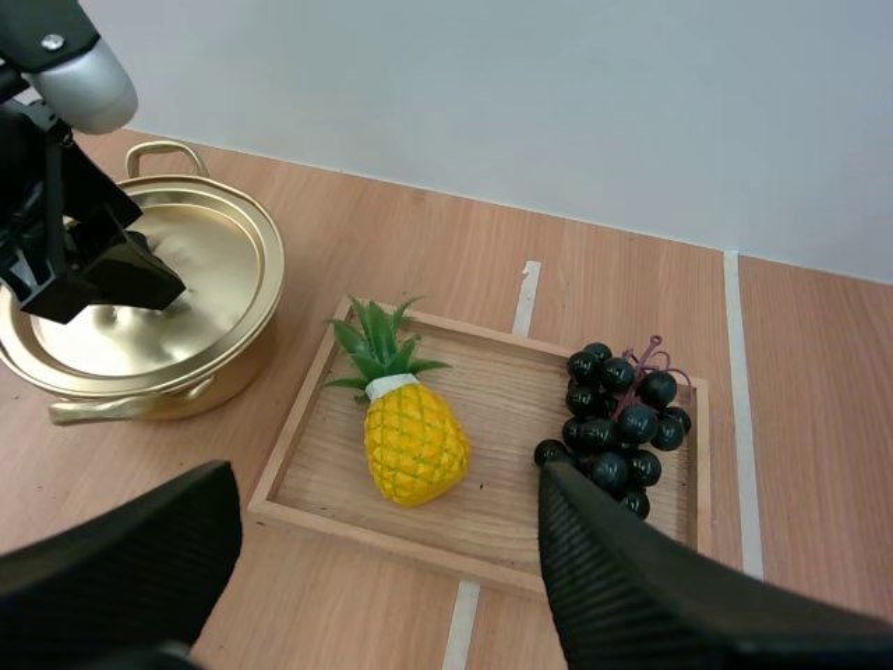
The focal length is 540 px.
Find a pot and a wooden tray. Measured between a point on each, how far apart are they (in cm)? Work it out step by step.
Pot: pixel (119, 363), depth ≈ 29.6 cm
Wooden tray: pixel (507, 384), depth ≈ 37.1 cm
Offset in the image plane ≈ 22.2 cm
Depth offset = 37.1 - 29.6 = 7.5 cm
Straight-line distance = √(offset in the image plane² + depth offset²) = √(22.2² + 7.5²) = 23.4 cm
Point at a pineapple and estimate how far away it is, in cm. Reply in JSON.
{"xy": [416, 443], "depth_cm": 28.5}
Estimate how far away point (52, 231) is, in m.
0.221
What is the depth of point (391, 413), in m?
0.297
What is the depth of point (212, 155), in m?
0.494
